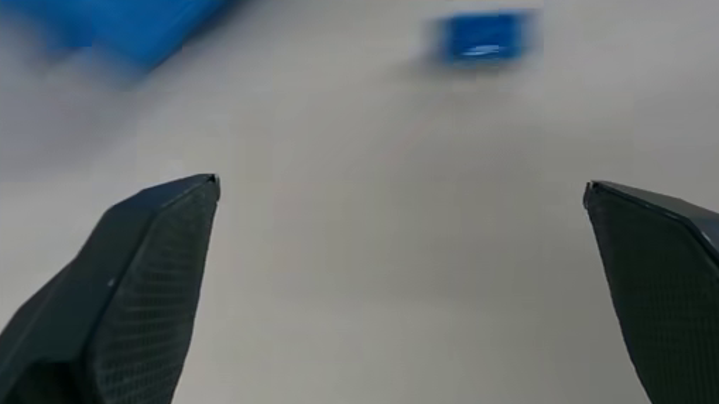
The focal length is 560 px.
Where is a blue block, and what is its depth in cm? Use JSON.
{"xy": [473, 38], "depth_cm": 19.3}
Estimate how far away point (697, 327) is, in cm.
6.9
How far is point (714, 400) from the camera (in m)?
0.066
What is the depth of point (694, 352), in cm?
7.0
